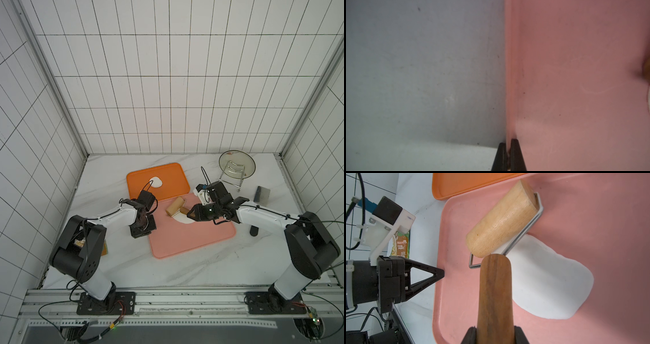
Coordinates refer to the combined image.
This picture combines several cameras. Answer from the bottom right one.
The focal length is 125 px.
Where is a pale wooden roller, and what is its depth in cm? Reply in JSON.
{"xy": [502, 218], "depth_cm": 13.4}
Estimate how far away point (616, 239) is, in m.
0.110
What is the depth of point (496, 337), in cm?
7.0
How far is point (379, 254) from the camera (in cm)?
17.1
